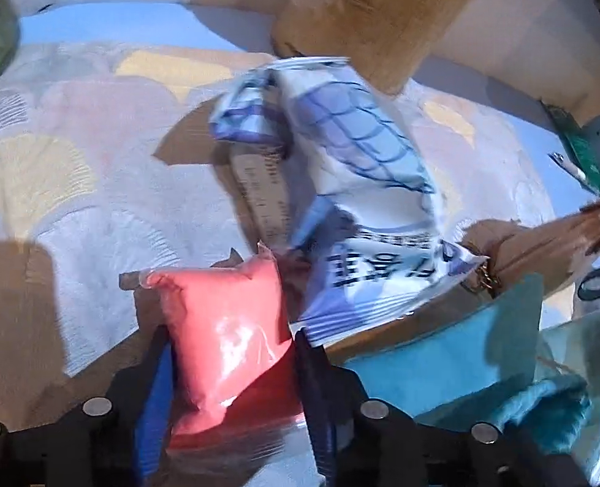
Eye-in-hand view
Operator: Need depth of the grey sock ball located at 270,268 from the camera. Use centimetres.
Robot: not in frame
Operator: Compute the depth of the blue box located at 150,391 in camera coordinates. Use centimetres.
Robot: no blue box in this image
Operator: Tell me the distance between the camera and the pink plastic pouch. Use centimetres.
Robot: 10.5
